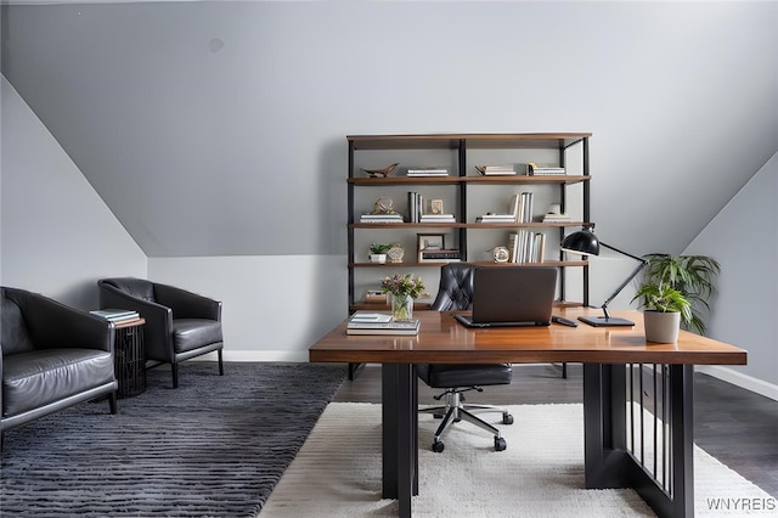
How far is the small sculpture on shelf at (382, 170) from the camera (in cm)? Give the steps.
Endpoints: (362, 171), (398, 165)
True size ≈ 31.4 cm
Size in the image = √((398 − 362)² + (171 − 165)²) = 36 px
Focal length ≈ 500 px
Depth = focal length × true size / size in the image = 500 × 31.4 / 36 = 436.1 cm
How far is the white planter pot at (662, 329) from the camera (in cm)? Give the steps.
Endpoints: (643, 326), (679, 326)
True size ≈ 12.6 cm
Size in the image = 679 − 643 = 36 px
Depth = focal length × true size / size in the image = 500 × 12.6 / 36 = 175.0 cm
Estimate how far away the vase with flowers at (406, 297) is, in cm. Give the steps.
Endpoints: (403, 274), (403, 320)
True size ≈ 20.2 cm
Size in the image = 320 − 274 = 46 px
Depth = focal length × true size / size in the image = 500 × 20.2 / 46 = 219.6 cm
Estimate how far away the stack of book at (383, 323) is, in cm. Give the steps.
Endpoints: (346, 323), (419, 324)
True size ≈ 28.9 cm
Size in the image = √((419 − 346)² + (324 − 323)²) = 73 px
Depth = focal length × true size / size in the image = 500 × 28.9 / 73 = 197.9 cm
